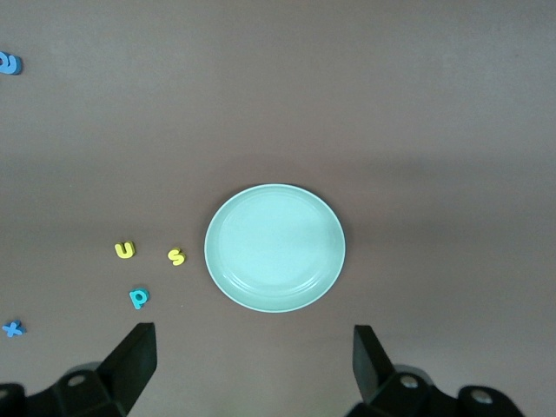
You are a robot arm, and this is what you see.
<question>The spot at x=326, y=283 — depth, in m? Roughly is fine.</question>
<answer>0.49 m</answer>
<question>Compute the depth of the spot at x=288, y=136 in camera coordinates. Answer in m. Roughly is fine.</question>
<answer>0.44 m</answer>
<question>closer to camera: the spot at x=129, y=279 or the spot at x=431, y=129?</question>
<answer>the spot at x=431, y=129</answer>
